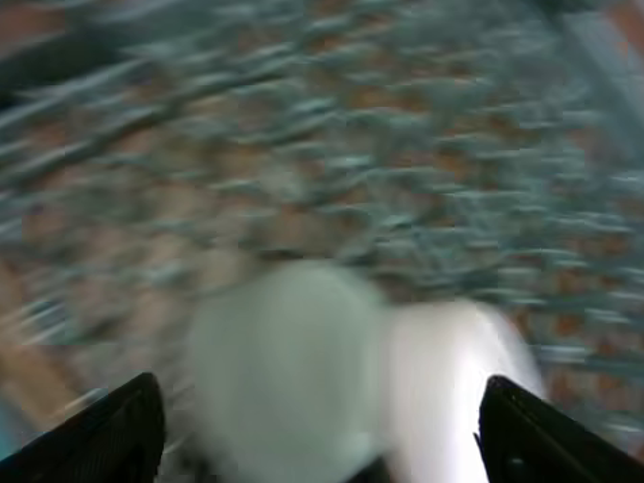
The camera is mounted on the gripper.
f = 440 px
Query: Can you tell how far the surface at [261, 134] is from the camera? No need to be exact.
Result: approximately 31cm
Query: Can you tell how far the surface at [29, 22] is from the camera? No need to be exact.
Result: approximately 25cm
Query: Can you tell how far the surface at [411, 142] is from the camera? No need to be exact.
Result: approximately 33cm
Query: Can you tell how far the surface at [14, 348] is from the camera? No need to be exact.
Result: approximately 25cm
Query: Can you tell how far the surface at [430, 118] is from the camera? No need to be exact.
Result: approximately 34cm
